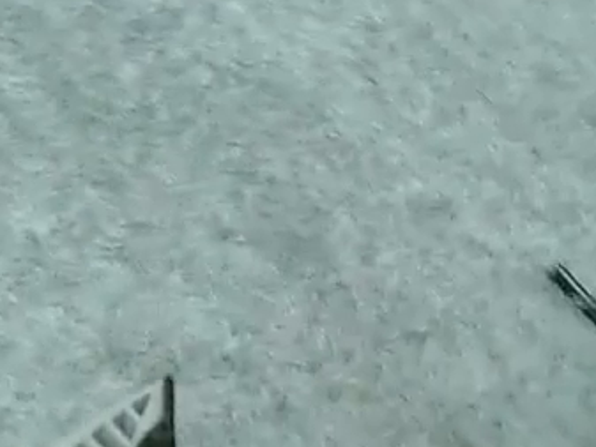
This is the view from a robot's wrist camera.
Depth reading at the surface at [198, 225]? That's 20.9 cm.
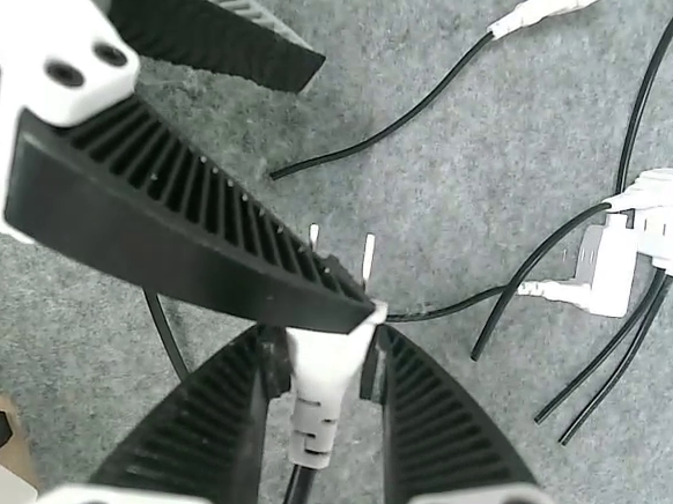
Depth reading at the surface at [631, 339]? That's 32.9 cm.
